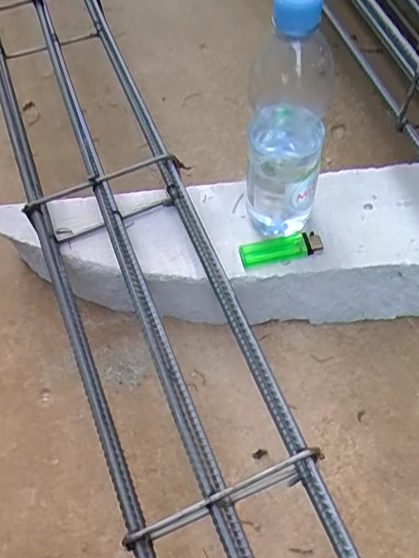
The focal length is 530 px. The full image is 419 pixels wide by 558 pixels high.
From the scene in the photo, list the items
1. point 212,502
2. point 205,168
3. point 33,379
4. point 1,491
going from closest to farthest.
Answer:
point 212,502 → point 1,491 → point 33,379 → point 205,168

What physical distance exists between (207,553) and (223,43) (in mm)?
700

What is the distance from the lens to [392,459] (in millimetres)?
504

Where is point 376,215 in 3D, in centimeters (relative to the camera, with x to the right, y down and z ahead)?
(17.5, -6.7, 55.3)

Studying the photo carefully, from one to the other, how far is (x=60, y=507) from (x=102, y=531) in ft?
0.15

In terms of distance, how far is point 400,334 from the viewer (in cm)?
56.5

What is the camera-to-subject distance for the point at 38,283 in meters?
0.62

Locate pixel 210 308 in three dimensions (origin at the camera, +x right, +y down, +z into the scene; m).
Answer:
(0.002, 0.031, 0.551)

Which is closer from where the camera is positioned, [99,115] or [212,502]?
[212,502]

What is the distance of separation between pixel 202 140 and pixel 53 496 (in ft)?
1.51

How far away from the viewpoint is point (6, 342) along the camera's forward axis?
587mm

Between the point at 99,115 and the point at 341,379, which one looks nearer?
the point at 341,379

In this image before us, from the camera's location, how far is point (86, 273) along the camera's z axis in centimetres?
54.9

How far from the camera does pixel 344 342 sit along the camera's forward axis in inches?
22.11

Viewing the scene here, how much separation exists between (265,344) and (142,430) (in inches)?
6.07

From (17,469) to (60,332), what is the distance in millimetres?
142

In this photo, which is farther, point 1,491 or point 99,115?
point 99,115

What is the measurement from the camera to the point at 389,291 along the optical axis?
0.54m

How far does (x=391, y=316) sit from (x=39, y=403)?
0.38 m

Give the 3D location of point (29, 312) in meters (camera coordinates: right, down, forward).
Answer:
(-0.199, 0.037, 0.600)

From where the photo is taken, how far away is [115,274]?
0.54 metres

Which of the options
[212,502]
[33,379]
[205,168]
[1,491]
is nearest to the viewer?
[212,502]

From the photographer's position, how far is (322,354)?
0.56 meters
